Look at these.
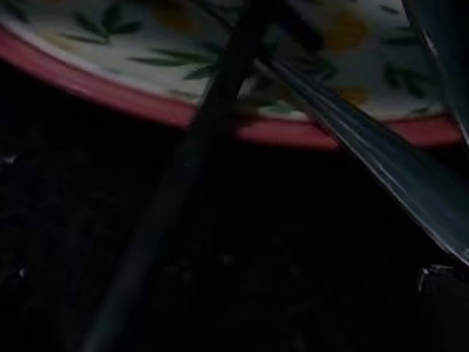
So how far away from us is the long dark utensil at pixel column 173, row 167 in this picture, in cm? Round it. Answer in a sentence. The depth of the long dark utensil at pixel column 173, row 167 is 13 cm.
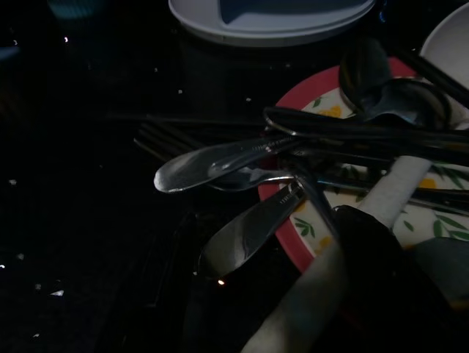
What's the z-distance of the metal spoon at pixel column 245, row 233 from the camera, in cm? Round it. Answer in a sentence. Relative to the camera, the metal spoon at pixel column 245, row 233 sits at a depth of 14 cm.
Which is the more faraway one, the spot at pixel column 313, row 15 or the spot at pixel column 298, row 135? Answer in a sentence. As for the spot at pixel column 313, row 15 and the spot at pixel column 298, row 135, the farther away is the spot at pixel column 313, row 15.
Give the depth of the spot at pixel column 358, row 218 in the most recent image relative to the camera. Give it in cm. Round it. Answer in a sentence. The z-distance from the camera to the spot at pixel column 358, row 218 in the most recent image is 10 cm.
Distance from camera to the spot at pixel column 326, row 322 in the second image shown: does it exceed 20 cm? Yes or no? No.
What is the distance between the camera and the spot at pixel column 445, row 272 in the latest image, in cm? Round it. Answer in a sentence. Seen from the camera, the spot at pixel column 445, row 272 in the latest image lies at a depth of 12 cm.
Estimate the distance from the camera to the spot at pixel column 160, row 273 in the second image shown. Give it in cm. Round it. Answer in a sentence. As far as I can tell, the spot at pixel column 160, row 273 in the second image shown is 7 cm from the camera.
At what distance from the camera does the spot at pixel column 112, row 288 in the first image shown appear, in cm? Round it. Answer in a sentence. In camera coordinates, the spot at pixel column 112, row 288 in the first image shown has a depth of 12 cm.
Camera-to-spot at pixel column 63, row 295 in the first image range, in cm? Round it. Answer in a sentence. Looking through the camera, the spot at pixel column 63, row 295 in the first image is about 12 cm away.
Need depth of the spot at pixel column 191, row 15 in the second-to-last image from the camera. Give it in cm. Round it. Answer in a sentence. The camera is separated from the spot at pixel column 191, row 15 in the second-to-last image by 17 cm.
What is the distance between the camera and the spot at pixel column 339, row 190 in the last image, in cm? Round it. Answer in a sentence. From where the picture was taken, the spot at pixel column 339, row 190 in the last image is about 16 cm away.
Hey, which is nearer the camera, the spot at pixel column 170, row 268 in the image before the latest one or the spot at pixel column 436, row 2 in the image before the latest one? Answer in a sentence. Of the spot at pixel column 170, row 268 in the image before the latest one and the spot at pixel column 436, row 2 in the image before the latest one, nearest the camera position is the spot at pixel column 170, row 268 in the image before the latest one.
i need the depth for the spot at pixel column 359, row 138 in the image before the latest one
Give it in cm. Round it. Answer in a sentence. The camera's distance to the spot at pixel column 359, row 138 in the image before the latest one comes out to 13 cm.
